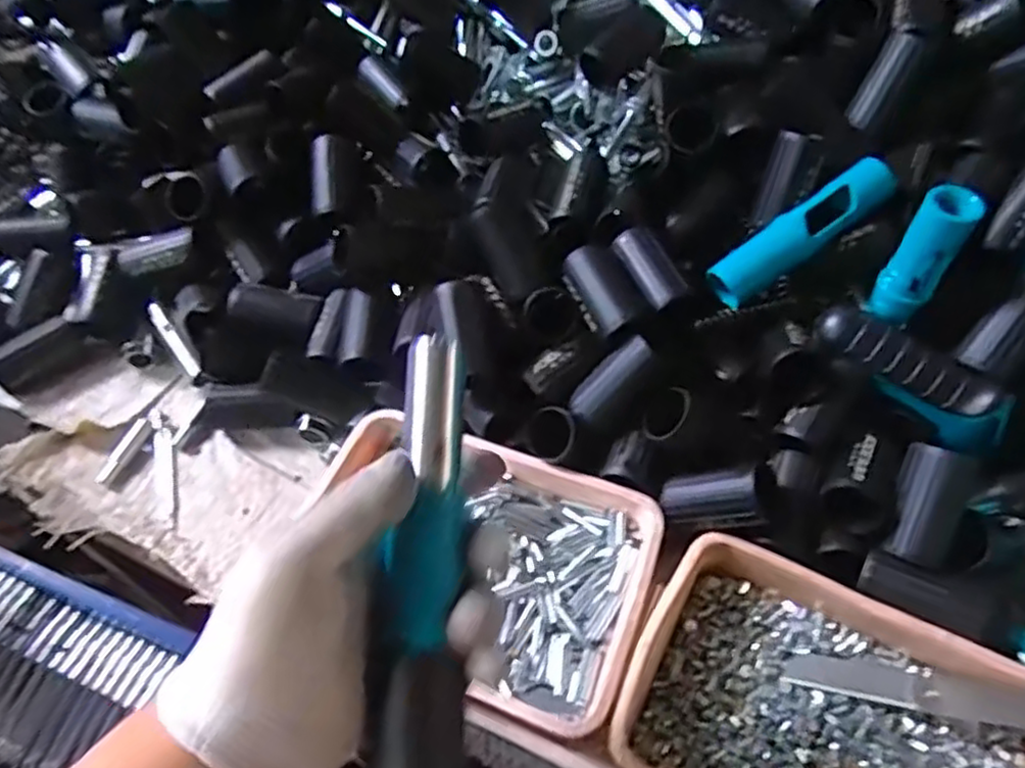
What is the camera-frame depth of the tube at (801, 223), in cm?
43.6
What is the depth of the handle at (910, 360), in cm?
42.3
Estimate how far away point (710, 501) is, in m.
0.389
